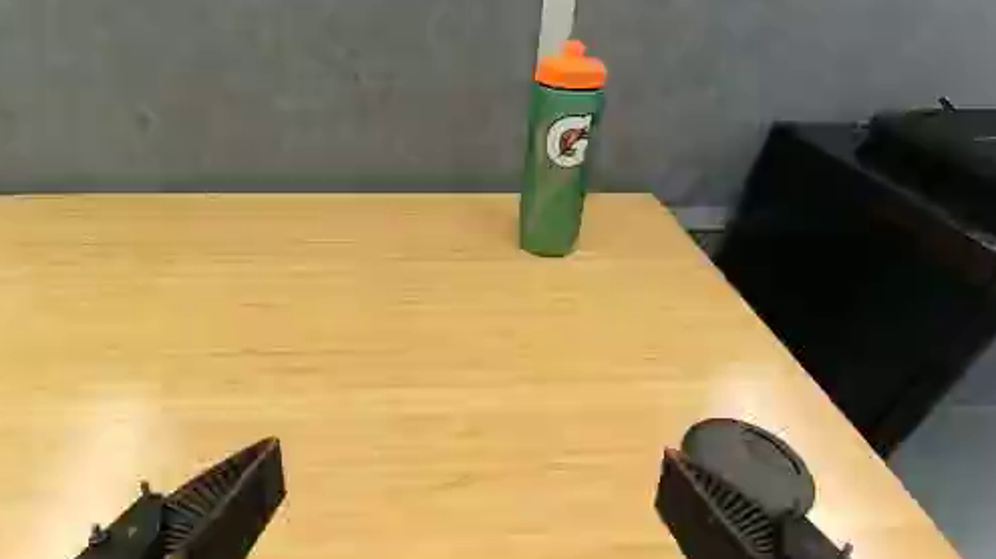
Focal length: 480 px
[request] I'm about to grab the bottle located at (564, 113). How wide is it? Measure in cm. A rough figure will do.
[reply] 7cm
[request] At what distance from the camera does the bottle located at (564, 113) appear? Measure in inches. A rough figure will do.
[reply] 19in
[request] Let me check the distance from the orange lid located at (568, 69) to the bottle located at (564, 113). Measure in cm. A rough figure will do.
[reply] 4cm
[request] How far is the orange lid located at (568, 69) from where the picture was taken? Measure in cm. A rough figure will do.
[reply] 46cm
